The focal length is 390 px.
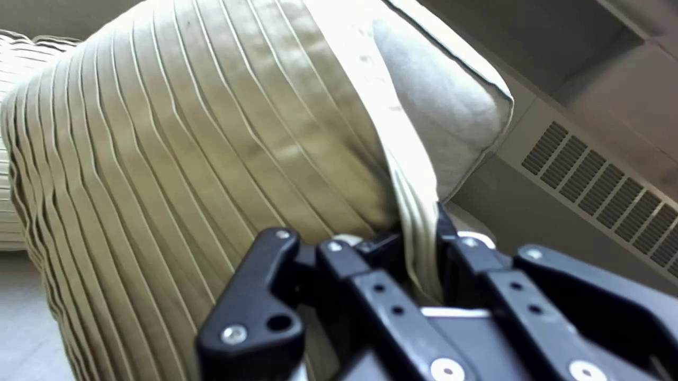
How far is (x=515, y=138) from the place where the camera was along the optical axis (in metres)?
0.779

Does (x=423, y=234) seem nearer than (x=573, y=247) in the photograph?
Yes

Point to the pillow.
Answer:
[175,158]

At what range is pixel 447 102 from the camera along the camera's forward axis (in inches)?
20.68

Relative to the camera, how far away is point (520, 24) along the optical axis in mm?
836

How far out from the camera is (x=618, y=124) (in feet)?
2.548

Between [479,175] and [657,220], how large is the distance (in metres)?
0.372

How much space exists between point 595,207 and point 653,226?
13.0 centimetres

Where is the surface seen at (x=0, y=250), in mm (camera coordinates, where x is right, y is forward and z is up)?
(-395, 451, -69)

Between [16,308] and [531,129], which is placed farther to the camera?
[531,129]

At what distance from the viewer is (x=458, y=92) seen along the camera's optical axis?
529mm

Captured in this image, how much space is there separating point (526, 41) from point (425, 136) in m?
0.497

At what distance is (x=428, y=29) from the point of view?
1.756ft

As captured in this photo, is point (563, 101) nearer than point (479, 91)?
No

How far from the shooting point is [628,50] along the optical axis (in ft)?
2.376

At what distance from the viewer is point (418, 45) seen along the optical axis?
20.52 inches

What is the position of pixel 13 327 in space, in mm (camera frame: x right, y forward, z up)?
(-369, 438, -154)

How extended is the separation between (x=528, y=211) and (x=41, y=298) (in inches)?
33.90
